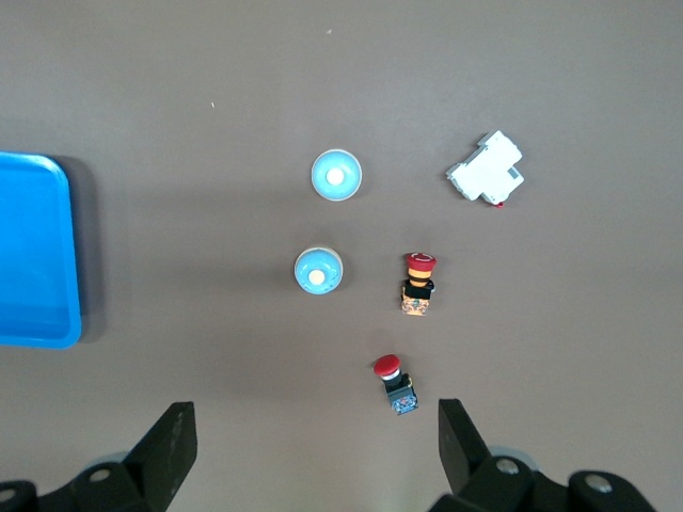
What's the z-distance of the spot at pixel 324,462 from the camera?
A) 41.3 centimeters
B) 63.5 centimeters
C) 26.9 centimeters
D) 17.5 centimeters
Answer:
B
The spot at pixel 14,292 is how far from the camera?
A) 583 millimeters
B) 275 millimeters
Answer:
A
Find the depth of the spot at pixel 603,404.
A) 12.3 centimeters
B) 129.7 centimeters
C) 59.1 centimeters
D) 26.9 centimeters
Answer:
C
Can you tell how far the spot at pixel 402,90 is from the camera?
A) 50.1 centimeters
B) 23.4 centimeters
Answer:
A
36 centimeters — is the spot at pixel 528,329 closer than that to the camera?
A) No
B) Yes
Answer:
A
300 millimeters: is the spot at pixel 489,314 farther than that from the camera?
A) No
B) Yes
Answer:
B
